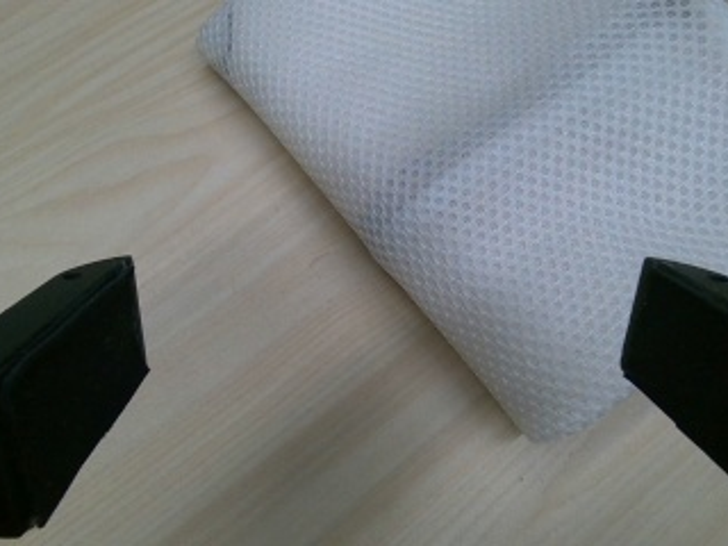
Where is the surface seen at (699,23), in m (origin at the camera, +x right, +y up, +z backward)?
(0.108, 0.080, -0.162)

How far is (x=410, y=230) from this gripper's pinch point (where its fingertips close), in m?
0.054

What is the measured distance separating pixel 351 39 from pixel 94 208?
114mm

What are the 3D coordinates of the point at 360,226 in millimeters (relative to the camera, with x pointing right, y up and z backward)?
(-1, 16, -172)

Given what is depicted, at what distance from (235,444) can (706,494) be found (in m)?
0.159

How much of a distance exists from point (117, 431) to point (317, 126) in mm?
122

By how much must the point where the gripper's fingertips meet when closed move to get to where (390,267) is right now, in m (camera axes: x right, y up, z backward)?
(0.003, 0.004, -0.059)

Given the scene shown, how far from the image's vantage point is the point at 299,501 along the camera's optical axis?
15.5cm

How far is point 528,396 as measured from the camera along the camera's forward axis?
0.158 metres

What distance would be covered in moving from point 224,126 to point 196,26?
0.053m

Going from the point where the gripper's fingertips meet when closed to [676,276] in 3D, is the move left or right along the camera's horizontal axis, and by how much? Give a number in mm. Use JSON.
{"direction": "right", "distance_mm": 43}

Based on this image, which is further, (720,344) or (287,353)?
(287,353)

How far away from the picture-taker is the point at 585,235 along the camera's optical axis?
0.157 meters

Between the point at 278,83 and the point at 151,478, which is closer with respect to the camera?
the point at 151,478

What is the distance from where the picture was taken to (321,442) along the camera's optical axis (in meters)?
0.162

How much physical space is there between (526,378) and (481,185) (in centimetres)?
6.3

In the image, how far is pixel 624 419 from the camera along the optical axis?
0.575ft

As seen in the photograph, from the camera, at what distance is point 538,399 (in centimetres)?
15.7

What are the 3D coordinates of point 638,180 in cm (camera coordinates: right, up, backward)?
(8.8, 3.0, -16.0)

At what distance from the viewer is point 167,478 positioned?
153mm

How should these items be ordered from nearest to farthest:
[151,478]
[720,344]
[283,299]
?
[720,344], [151,478], [283,299]

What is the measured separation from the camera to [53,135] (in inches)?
7.39

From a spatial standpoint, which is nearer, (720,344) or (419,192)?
(720,344)

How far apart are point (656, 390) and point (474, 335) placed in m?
0.079

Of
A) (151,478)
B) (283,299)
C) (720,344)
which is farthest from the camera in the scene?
(283,299)

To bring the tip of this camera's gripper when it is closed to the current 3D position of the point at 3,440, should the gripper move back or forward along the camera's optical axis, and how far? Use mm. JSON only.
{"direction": "back", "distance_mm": 55}

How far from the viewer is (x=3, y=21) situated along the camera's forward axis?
0.202 m
